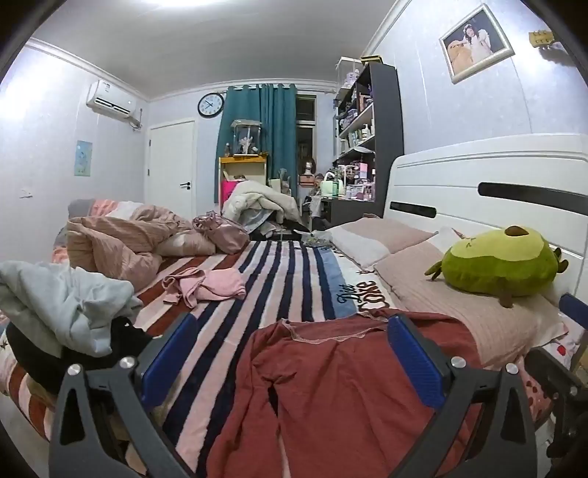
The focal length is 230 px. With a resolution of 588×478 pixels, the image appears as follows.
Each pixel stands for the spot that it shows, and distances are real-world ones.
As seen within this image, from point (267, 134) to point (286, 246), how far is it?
2.07 m

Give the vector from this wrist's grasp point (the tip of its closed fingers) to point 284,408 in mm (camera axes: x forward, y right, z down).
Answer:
(149, -9, 205)

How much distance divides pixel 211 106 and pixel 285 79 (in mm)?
1142

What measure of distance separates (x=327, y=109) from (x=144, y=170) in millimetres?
2901

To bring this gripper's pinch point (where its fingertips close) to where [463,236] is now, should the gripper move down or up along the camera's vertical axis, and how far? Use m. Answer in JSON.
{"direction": "up", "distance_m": 0.085}

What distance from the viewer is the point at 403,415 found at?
23.9 centimetres

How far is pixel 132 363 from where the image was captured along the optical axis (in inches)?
2.60

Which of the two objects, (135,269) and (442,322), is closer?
(442,322)

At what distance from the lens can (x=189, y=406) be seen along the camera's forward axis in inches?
10.67

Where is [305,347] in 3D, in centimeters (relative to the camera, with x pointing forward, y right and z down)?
(44.3, 3.1, 20.7)

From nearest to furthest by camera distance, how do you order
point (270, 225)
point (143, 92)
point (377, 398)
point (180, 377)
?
point (377, 398) → point (180, 377) → point (270, 225) → point (143, 92)

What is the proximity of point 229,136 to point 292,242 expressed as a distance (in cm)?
211.5

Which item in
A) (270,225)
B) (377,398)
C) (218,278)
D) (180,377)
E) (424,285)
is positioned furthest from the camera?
(270,225)

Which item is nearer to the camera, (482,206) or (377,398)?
(377,398)

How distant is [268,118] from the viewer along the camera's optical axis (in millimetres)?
2675

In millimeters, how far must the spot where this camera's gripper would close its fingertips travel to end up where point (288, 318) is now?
483

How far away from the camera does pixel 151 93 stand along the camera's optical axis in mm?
2388

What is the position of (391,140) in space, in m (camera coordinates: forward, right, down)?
(1.459, 0.768, -0.830)

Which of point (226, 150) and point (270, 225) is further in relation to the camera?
point (226, 150)

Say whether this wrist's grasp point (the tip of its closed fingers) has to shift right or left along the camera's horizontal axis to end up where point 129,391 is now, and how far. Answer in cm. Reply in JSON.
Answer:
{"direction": "left", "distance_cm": 5.7}

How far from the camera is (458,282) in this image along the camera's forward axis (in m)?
0.48

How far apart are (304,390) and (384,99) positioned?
189.3 cm

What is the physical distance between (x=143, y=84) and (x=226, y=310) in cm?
351.2

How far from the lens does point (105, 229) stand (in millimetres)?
566

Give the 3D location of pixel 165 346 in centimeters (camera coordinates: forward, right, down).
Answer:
(8.3, -5.6, 4.4)

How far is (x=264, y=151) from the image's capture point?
9.105 ft

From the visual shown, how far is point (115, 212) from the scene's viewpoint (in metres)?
0.88
